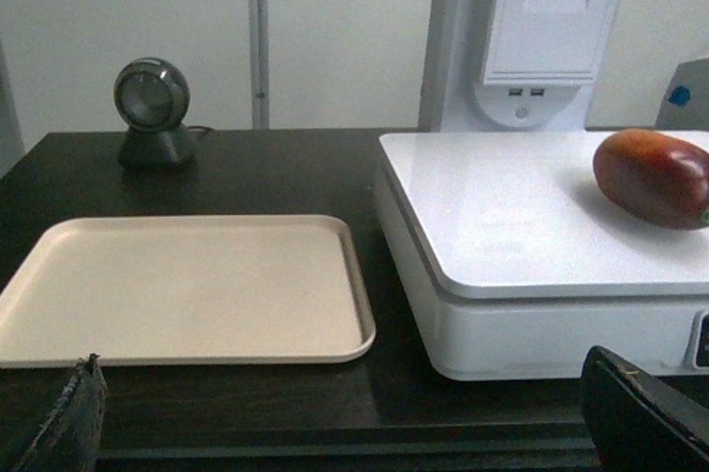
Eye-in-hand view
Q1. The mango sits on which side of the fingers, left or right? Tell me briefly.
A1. Looks like right.

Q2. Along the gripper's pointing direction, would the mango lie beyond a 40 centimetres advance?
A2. nope

